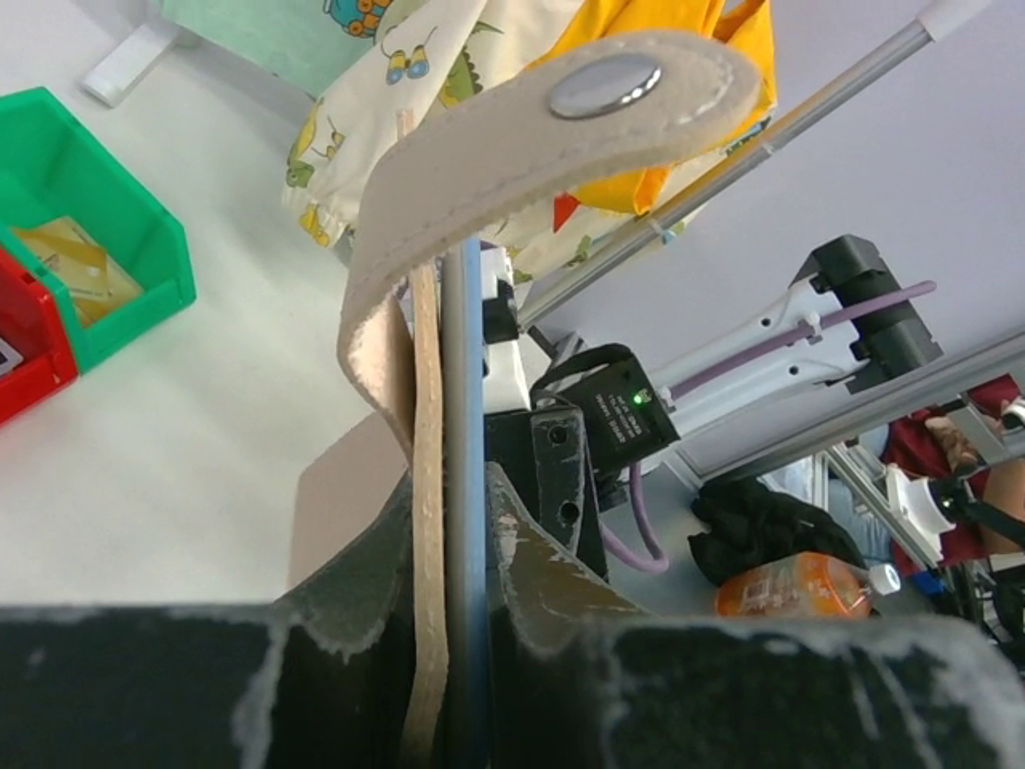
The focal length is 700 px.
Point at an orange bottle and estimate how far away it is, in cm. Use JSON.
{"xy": [804, 585], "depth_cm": 79.3}
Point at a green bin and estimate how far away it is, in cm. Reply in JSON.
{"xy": [7, 151], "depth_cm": 51.5}
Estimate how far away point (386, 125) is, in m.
0.50
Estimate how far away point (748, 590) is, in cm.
84.5
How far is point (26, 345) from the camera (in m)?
0.46
